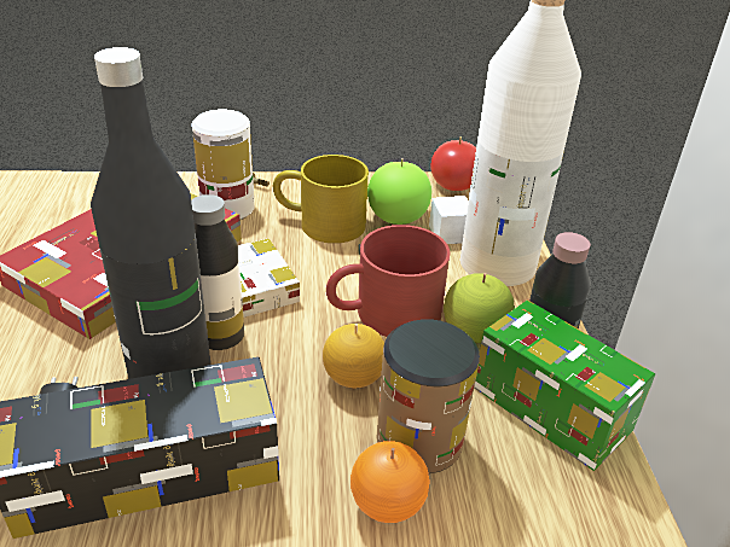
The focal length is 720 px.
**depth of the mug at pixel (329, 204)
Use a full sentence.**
In this image, the depth of the mug at pixel (329, 204) is roughly 82.2 cm.

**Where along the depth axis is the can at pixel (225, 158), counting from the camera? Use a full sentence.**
In this image, the depth of the can at pixel (225, 158) is roughly 82.4 cm.

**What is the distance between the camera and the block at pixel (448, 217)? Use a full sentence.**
The z-distance from the camera to the block at pixel (448, 217) is 83.7 cm.

